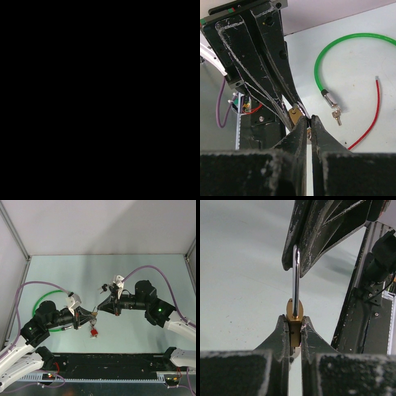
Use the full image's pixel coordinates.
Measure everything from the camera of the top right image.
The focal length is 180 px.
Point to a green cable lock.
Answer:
[364,35]

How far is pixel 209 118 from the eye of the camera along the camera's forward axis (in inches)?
22.40

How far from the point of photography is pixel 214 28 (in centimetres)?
14.2

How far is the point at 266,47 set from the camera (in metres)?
0.159

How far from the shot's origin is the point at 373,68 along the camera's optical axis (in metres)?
0.493

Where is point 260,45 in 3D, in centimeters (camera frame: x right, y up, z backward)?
(-3.4, 4.7, -16.2)

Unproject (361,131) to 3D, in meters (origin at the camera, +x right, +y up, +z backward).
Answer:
(0.154, -0.081, -0.415)

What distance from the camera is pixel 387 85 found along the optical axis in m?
0.455

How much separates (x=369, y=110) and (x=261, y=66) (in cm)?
35.2

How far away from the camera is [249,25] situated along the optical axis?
15.2cm

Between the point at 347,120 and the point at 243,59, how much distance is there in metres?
0.344

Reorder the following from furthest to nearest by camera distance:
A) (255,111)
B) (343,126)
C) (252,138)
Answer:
(255,111) → (252,138) → (343,126)

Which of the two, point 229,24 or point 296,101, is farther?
point 296,101

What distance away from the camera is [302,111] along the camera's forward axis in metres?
0.181

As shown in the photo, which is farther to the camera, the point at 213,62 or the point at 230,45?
the point at 213,62

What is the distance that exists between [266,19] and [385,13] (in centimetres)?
59.9

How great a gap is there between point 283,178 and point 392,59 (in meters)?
0.548

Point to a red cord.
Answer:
(378, 102)

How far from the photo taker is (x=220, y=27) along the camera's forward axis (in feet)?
0.445
